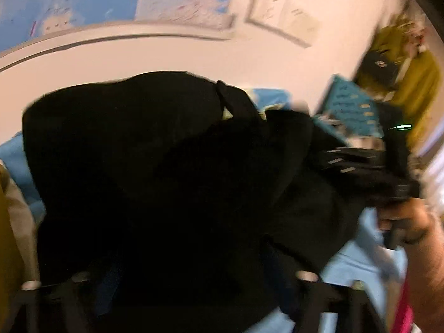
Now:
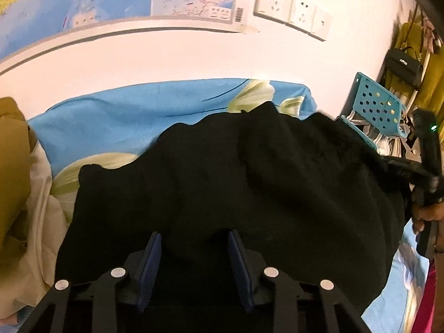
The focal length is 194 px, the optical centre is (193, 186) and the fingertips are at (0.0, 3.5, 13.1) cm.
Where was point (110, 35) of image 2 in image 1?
[85, 43]
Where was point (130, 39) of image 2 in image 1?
[107, 48]
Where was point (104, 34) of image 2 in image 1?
[78, 43]
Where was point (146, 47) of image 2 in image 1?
[126, 57]
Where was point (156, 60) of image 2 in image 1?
[135, 71]
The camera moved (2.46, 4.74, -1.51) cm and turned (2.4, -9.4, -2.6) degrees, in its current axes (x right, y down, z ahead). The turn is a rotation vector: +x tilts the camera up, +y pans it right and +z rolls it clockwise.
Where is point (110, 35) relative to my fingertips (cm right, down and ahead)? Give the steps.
In image 1: (85, 43)
Lens distortion: too large to triangulate
Estimated depth: about 18.0 cm
Right of the camera: about -11.0 cm
Down from the camera: about -20.0 cm
From the fingertips = (right, down, depth) - fingertips = (-11.0, -20.0, 18.0) - (0.0, 3.5, 13.1) = (-11.0, -23.5, 4.9) cm
Between the fingers? no
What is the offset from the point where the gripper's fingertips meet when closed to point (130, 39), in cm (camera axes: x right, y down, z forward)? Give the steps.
In image 1: (107, 48)
Lens distortion: too large to triangulate
Estimated depth: about 19.7 cm
Right of the camera: about -8.6 cm
Down from the camera: about -19.9 cm
From the fingertips = (right, down, depth) - fingertips = (-8.6, -19.9, 19.7) - (0.0, 3.5, 13.1) = (-8.6, -23.4, 6.6) cm
Between the fingers? no
